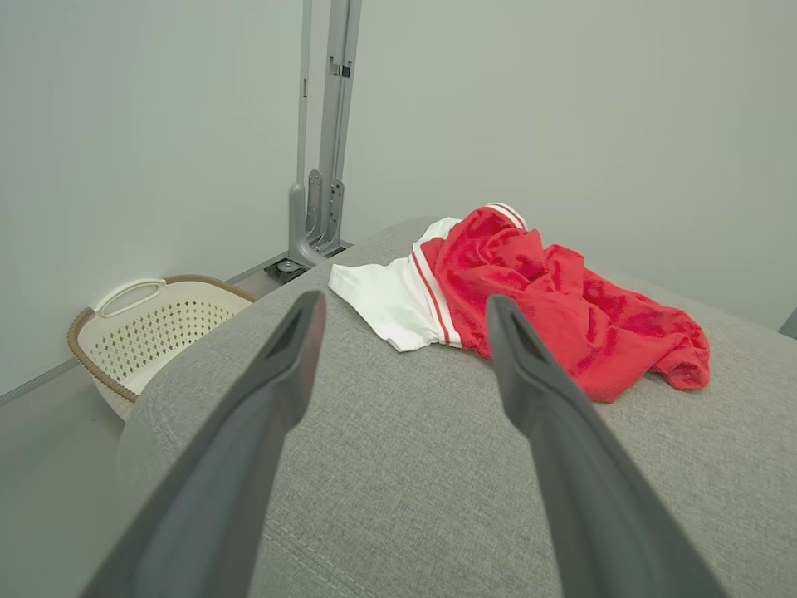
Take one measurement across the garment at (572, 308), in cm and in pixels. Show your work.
True span ≈ 27.7 cm
Opposite edges: (391, 262), (708, 343)
Span in pixels = √((708 - 391)² + (343 - 262)²) = 327 px
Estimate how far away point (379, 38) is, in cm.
64.4
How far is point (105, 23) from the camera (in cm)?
45.1
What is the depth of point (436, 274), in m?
0.351
